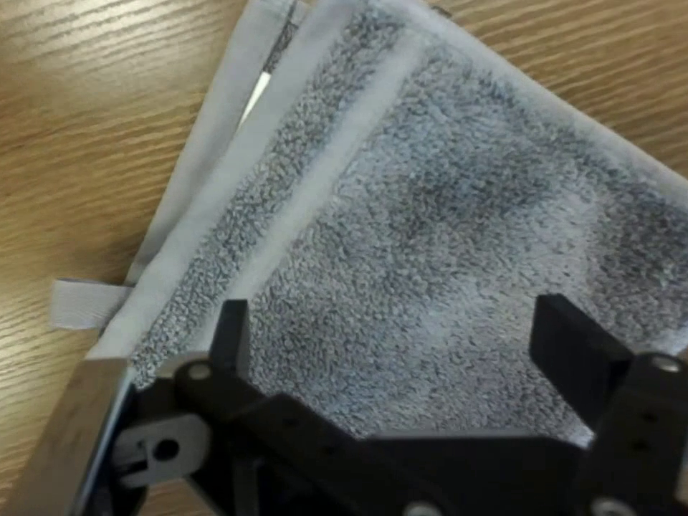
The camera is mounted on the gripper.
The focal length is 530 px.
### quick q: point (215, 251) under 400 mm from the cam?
Yes.

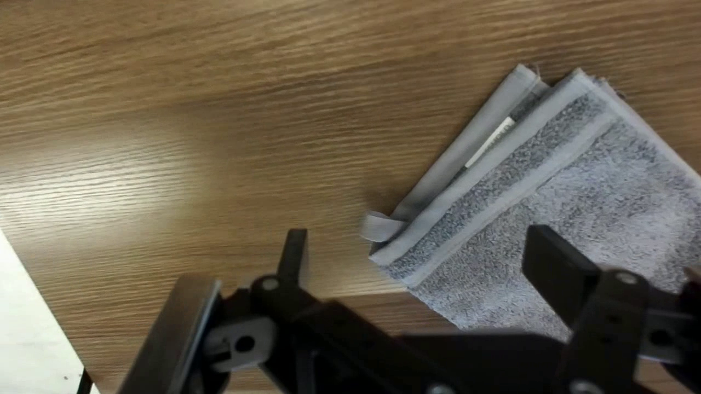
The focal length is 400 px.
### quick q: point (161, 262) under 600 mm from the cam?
Yes.

